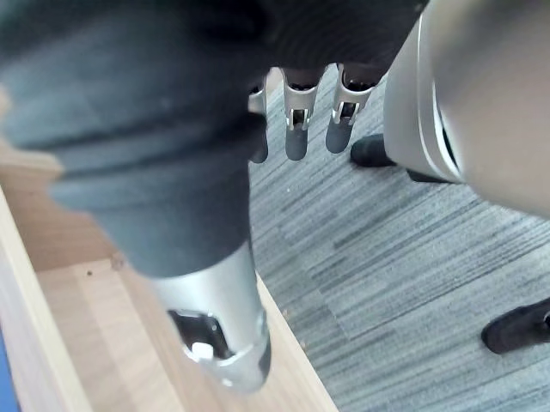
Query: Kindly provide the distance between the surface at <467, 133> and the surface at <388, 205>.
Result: approximately 0.45 metres
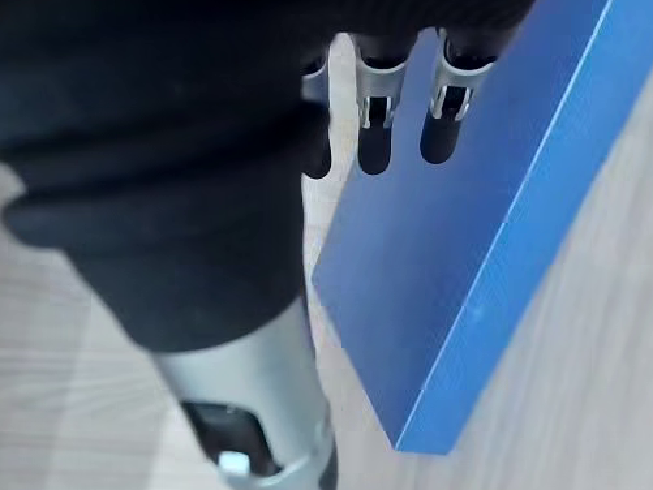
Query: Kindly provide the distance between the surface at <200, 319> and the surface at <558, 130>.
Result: approximately 0.17 metres
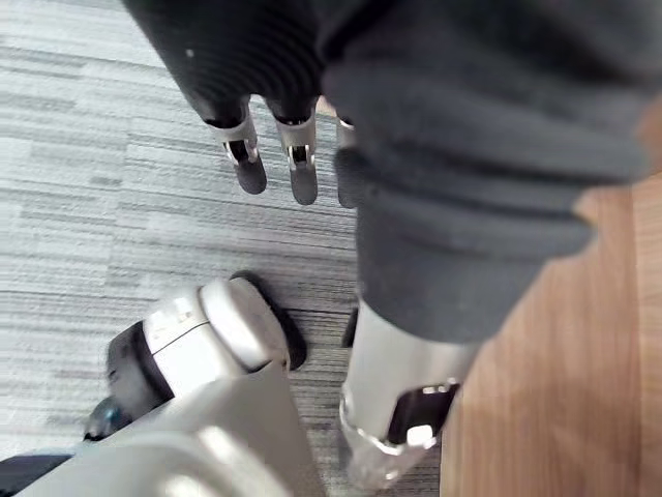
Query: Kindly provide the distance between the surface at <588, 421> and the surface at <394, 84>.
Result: approximately 0.74 metres
